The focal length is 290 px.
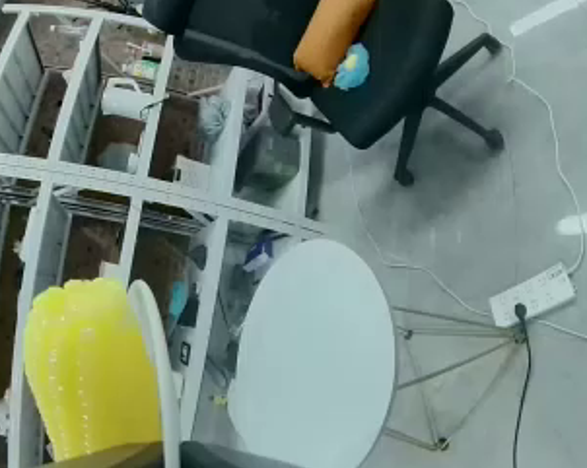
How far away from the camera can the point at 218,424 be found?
5.527 ft

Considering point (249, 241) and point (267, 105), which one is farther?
point (249, 241)

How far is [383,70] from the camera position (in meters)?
0.86

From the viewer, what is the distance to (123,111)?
1346mm

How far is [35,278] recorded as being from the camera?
0.91 meters

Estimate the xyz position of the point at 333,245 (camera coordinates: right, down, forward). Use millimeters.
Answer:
(72, 20, 561)

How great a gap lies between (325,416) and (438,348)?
2.241 ft

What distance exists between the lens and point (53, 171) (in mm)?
1001

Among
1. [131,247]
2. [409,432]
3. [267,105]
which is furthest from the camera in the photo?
[267,105]

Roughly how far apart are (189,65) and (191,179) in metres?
1.18

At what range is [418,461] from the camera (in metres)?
0.84

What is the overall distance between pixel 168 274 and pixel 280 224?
843 millimetres

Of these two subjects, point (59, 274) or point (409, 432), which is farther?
point (59, 274)

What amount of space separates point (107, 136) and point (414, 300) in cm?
199.3

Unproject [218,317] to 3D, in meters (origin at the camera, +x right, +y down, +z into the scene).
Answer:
(-0.468, 0.541, 1.829)

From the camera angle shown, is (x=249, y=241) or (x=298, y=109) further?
(x=249, y=241)

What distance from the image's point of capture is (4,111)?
1072 mm

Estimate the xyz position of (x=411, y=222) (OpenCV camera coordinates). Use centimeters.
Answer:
(45.9, -5.3, 122.0)

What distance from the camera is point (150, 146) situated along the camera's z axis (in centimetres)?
126.9

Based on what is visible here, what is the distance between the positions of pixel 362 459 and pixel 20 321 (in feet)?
4.27

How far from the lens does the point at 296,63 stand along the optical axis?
1.09 meters

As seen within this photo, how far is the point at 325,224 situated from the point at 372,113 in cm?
85.3

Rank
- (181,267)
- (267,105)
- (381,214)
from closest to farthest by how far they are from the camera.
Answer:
1. (381,214)
2. (267,105)
3. (181,267)
